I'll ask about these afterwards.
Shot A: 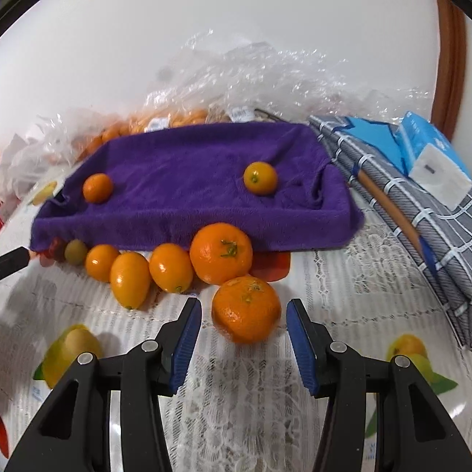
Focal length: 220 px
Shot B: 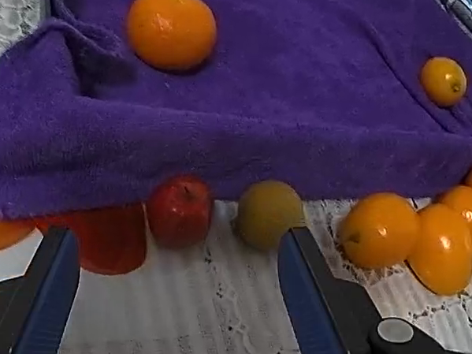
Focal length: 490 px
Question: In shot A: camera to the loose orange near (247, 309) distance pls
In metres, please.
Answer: Around 0.117 m.

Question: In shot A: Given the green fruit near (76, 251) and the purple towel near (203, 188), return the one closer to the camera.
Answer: The closer one is the green fruit.

